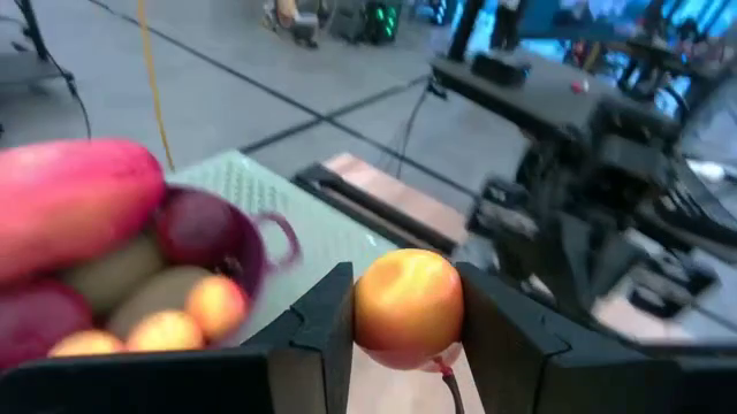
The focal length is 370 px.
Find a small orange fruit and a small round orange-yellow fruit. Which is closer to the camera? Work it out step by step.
Small orange fruit: pixel (88, 343), depth: about 16.3 cm
Small round orange-yellow fruit: pixel (408, 305), depth: about 8.7 cm
Comparison: 8.7 < 16.3
Closer: small round orange-yellow fruit
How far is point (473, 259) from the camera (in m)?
0.570
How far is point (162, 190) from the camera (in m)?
0.230
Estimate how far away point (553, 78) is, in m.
1.060
